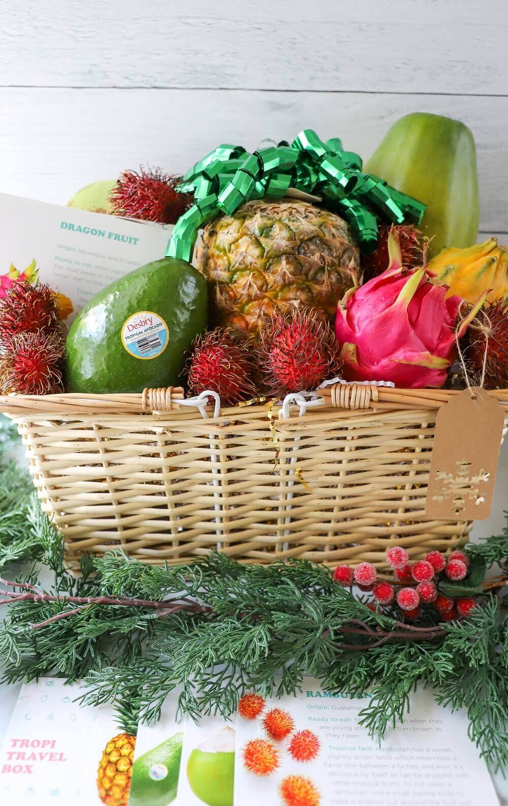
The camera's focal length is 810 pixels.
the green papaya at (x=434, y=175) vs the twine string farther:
The green papaya
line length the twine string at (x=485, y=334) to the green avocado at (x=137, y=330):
0.238 m
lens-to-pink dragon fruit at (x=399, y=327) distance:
0.544 m
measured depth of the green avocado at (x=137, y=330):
0.567 m
